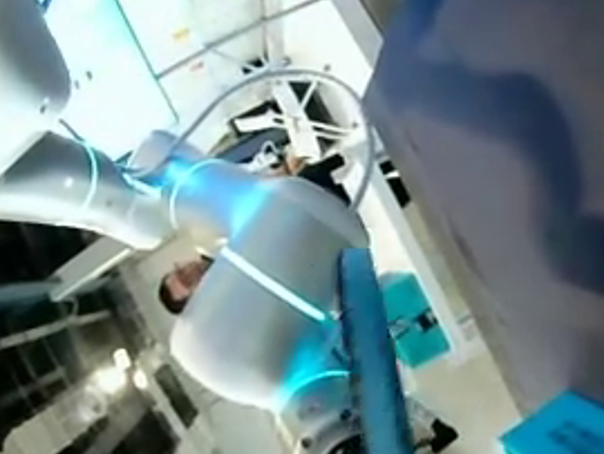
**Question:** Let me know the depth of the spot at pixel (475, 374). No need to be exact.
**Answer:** ~438 centimeters

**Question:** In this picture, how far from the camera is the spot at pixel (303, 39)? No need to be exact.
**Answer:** ~359 centimeters

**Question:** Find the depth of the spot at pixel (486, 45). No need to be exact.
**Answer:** ~46 centimeters

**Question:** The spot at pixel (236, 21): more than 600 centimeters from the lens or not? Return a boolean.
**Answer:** false

